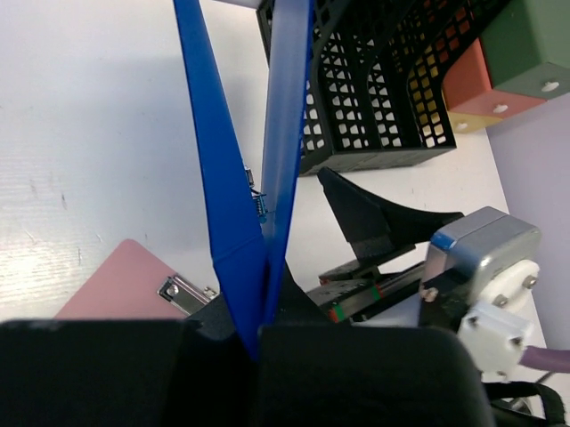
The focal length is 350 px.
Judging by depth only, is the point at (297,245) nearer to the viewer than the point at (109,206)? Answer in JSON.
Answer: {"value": false}
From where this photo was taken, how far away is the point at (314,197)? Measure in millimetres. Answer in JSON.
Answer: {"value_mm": 487}
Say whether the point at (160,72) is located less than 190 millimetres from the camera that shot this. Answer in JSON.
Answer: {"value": false}
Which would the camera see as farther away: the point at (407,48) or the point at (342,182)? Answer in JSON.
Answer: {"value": "point at (407,48)"}
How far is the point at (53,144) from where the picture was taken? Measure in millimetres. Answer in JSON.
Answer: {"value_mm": 344}
